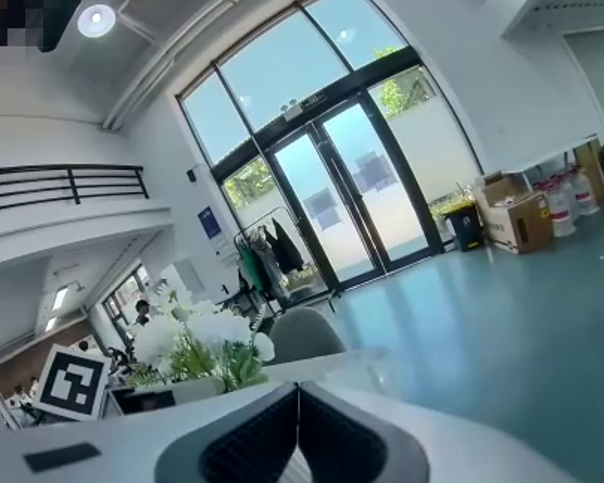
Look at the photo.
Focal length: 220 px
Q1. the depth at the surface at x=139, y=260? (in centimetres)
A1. Roughly 433.1 cm.

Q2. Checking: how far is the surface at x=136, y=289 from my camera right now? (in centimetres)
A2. It's roughly 470.1 cm from the lens.

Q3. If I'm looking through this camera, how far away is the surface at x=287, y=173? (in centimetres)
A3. 337.5 cm, roughly.

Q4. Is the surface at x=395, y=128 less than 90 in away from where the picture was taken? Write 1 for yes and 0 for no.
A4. 0

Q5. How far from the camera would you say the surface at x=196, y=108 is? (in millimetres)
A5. I'd say 3638 mm.

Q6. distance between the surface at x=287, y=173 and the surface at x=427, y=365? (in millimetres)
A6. approx 3016 mm

